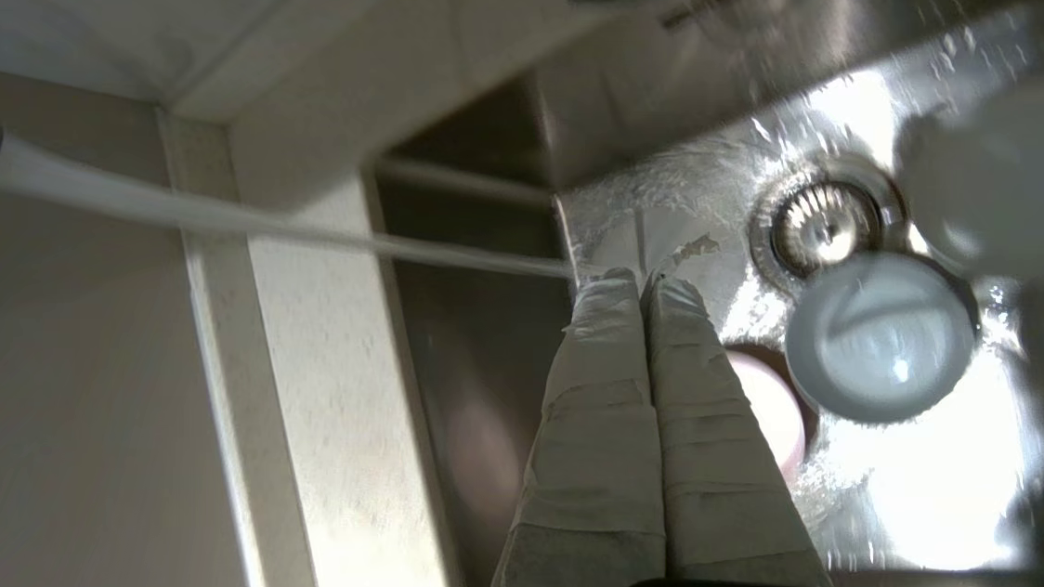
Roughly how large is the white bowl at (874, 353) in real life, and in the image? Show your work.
Physical size ≈ 12.6 cm
Edge pixels: (851, 419), (909, 257)
Apparent size = √((909 − 851)² + (419 − 257)²) = 172 px
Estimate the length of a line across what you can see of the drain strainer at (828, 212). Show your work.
Physical size ≈ 11.3 cm
Edge pixels: (753, 254), (887, 180)
Apparent size = √((887 − 753)² + (254 − 180)²) = 153 px
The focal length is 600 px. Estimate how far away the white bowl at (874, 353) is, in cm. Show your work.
Depth = focal length × physical size / apparent size = 600 × 12.6 / 172 = 44.0 cm
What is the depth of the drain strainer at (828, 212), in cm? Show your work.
Depth = focal length × physical size / apparent size = 600 × 11.3 / 153 = 44.3 cm
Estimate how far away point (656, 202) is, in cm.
54.4
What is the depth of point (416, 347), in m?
0.435
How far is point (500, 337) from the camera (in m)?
0.506
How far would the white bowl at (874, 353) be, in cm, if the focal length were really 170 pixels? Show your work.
Depth = focal length × physical size / apparent size = 170 × 12.6 / 172 = 12.5 cm
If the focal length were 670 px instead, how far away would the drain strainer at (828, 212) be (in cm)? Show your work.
Depth = focal length × physical size / apparent size = 670 × 11.3 / 153 = 49.5 cm
